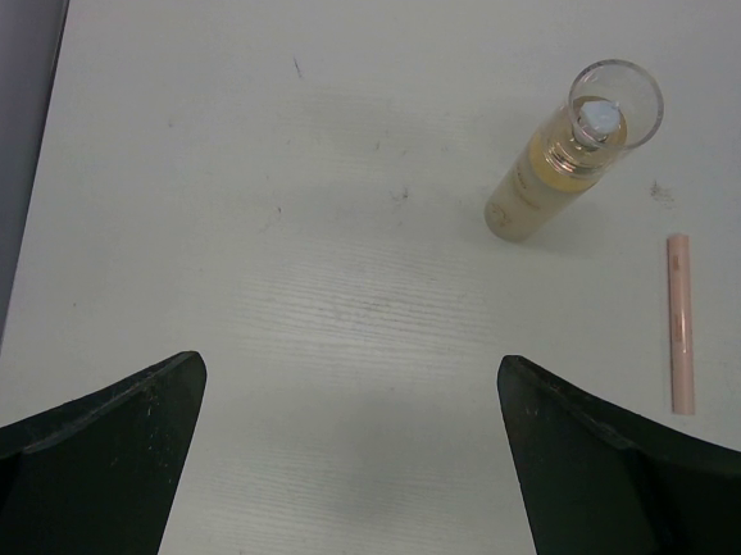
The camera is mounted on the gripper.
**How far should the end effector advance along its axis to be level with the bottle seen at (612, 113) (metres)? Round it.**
0.12 m or so.

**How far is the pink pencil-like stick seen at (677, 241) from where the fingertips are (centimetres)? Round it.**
About 32 cm straight-line.

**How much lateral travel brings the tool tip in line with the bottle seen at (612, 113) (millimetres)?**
Best guess: 112 mm to the right.

